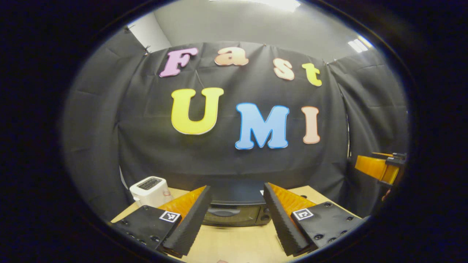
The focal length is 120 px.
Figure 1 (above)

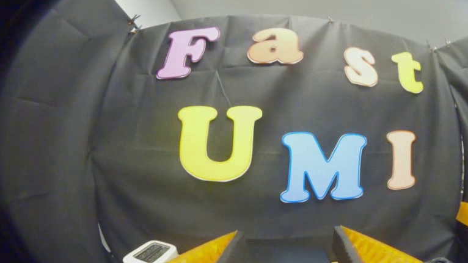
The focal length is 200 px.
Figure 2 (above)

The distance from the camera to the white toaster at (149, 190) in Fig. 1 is 37.5 centimetres.
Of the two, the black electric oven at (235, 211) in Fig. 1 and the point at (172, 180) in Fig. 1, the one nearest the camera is the black electric oven at (235, 211) in Fig. 1.
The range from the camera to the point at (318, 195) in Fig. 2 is 70.8 centimetres.
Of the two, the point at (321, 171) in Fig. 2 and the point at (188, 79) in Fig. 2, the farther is the point at (188, 79) in Fig. 2.
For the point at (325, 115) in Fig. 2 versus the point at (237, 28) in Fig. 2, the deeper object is the point at (237, 28) in Fig. 2.
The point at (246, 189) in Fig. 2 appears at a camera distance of 75.3 centimetres.
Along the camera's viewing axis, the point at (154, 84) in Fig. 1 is 66.0 centimetres out.
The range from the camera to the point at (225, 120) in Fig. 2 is 82.2 centimetres.
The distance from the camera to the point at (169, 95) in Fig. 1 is 67.3 centimetres.
